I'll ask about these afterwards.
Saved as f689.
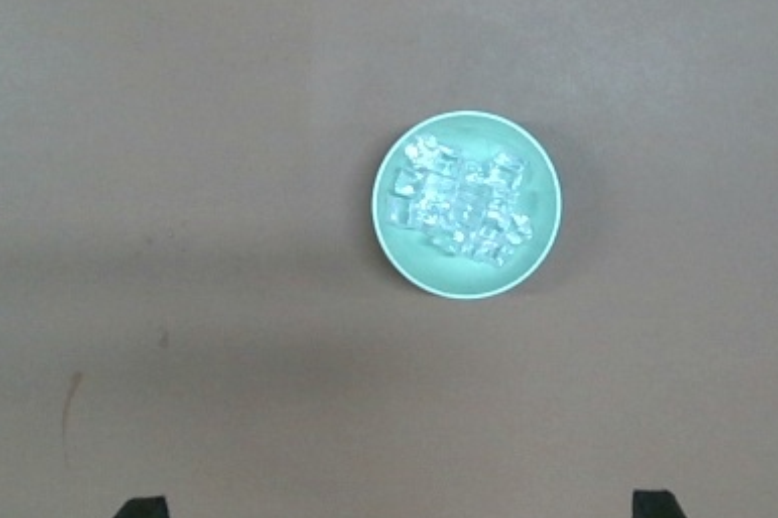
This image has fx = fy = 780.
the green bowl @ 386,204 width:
13.8 centimeters
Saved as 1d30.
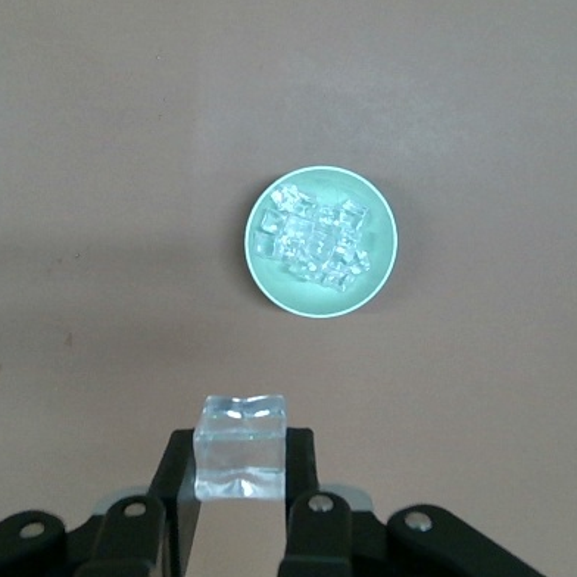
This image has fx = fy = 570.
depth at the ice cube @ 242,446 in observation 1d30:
14.4 centimeters
